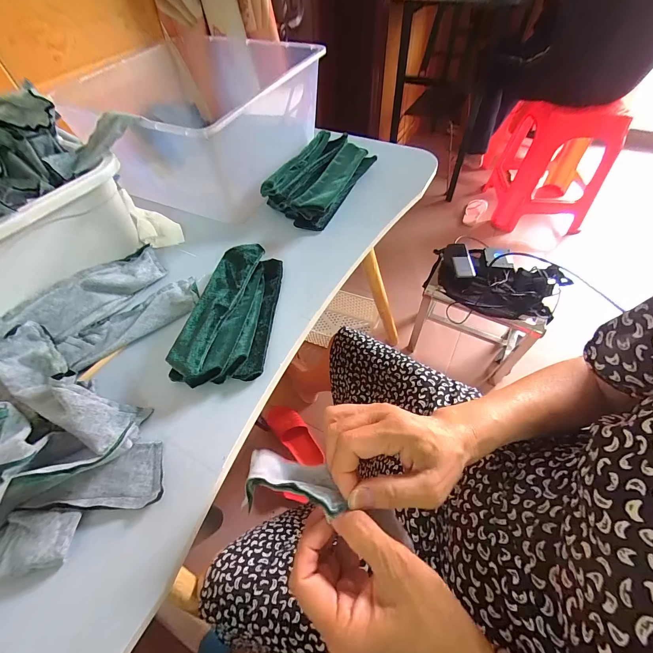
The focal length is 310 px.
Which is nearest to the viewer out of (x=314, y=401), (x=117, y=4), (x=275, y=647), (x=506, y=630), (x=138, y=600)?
(x=138, y=600)

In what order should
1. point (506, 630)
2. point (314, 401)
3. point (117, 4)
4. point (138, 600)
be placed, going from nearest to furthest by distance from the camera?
point (138, 600) → point (506, 630) → point (117, 4) → point (314, 401)

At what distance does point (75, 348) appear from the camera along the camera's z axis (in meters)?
0.320

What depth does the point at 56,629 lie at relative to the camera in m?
0.209

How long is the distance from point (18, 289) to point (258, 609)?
470mm

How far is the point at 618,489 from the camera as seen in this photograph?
7.52 inches

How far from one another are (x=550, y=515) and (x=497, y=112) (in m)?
1.591

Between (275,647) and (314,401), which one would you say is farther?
(314,401)

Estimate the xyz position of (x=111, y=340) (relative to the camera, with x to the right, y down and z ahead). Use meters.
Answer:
(-0.237, 0.016, 0.345)

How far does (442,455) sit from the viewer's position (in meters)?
0.240

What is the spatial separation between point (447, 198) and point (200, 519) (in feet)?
5.693

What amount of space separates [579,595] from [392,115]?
1.791 meters

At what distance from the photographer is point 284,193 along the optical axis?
45.1 cm

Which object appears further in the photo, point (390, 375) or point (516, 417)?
point (390, 375)

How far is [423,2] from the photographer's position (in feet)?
3.775

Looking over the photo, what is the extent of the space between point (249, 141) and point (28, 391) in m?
0.540

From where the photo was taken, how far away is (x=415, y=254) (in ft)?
4.334

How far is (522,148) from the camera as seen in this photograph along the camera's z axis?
146.9cm

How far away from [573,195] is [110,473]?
76.49 inches

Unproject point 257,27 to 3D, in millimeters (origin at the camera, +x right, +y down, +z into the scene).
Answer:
(-126, -549, 574)

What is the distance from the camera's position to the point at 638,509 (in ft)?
0.584

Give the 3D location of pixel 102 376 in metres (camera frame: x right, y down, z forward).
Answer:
(-0.225, 0.050, 0.316)
